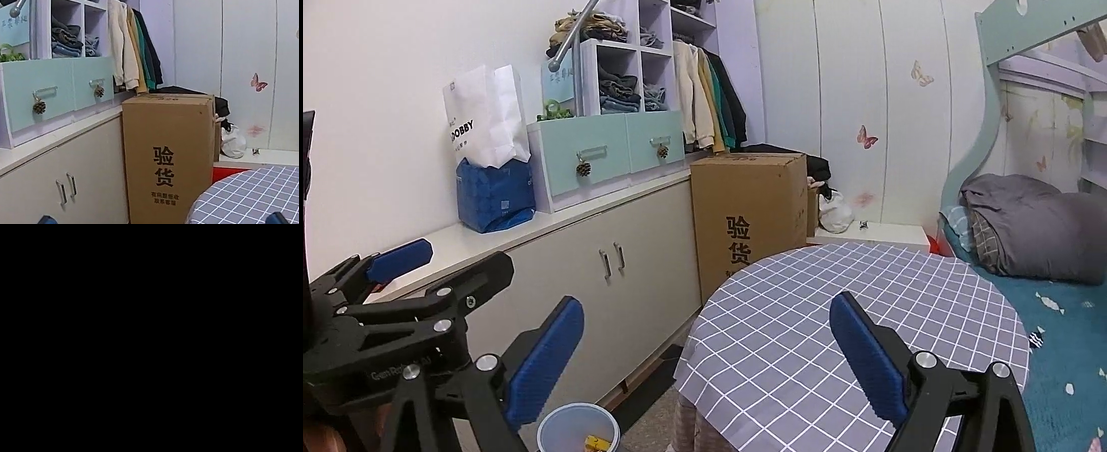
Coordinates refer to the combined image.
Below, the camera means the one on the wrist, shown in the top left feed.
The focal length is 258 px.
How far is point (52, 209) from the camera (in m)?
0.836
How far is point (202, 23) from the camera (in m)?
1.673
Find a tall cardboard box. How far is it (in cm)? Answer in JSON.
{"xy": [168, 166], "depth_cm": 130.6}
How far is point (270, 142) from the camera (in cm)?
181.0
